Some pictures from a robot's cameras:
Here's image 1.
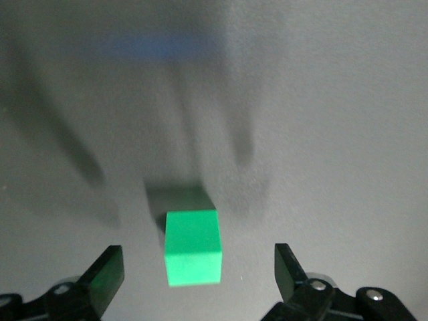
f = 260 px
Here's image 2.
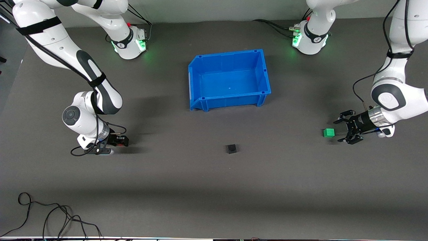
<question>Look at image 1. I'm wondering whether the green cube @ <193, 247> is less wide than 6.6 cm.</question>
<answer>Yes</answer>
